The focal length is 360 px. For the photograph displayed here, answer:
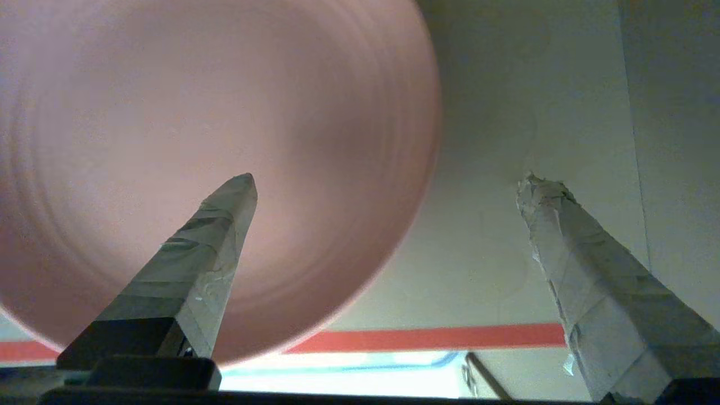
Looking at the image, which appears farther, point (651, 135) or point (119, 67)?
point (119, 67)

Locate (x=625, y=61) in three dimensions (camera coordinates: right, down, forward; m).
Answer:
(0.116, -0.064, 0.158)

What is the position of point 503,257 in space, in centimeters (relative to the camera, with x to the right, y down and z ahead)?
(6.3, 2.4, 16.2)

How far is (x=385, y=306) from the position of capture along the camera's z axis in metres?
0.16

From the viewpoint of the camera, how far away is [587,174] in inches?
6.46

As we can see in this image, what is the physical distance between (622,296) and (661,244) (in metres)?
0.10

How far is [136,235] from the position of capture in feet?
0.54

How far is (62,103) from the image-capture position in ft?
0.55

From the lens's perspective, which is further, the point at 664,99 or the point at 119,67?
the point at 119,67

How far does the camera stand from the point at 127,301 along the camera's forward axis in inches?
3.05

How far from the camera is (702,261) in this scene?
12.7cm

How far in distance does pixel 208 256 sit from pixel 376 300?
0.09 m

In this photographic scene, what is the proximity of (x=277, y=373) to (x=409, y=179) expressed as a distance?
0.28 metres

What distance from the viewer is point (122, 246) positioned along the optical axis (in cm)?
16.1

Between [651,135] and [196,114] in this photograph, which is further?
[196,114]

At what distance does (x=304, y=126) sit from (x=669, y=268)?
16.3 cm

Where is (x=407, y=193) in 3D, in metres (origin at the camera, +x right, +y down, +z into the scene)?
(0.018, -0.005, 0.148)

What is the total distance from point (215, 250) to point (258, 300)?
0.223 feet

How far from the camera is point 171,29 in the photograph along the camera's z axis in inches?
6.78

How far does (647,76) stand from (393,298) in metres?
0.14

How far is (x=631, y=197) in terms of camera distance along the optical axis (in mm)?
159
